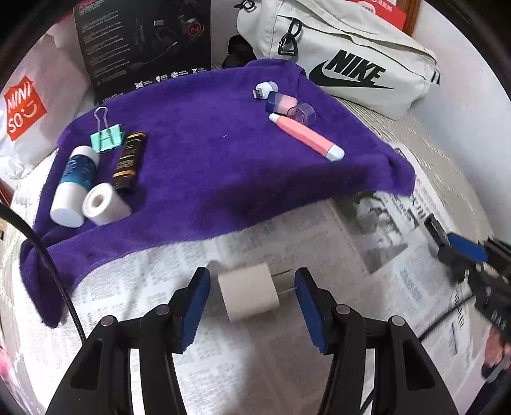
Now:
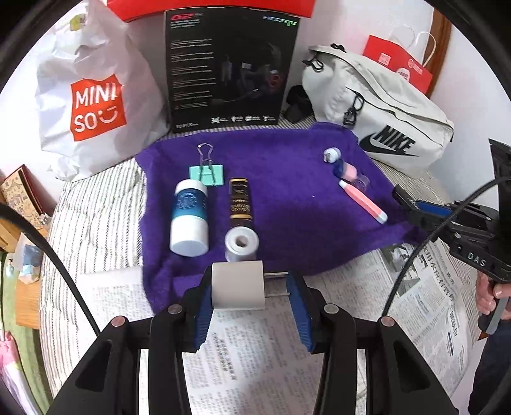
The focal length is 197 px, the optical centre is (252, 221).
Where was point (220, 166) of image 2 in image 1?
[117, 126]
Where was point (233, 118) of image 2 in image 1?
[158, 78]
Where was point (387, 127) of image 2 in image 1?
[341, 52]
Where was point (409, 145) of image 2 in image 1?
[378, 74]
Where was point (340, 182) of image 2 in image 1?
[270, 116]
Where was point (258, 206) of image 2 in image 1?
[150, 160]
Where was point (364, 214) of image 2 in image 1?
[305, 152]
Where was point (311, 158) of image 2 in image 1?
[237, 98]
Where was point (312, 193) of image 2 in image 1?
[226, 134]
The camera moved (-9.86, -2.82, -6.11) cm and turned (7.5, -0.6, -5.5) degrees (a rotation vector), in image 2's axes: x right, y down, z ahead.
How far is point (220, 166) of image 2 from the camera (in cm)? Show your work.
In image 1: (117, 126)
Lens distortion: too large to triangulate
Estimated depth ≈ 23.7 cm
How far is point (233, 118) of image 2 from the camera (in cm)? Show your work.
In image 1: (158, 78)
Lens distortion: too large to triangulate
Estimated depth ≈ 32.8 cm
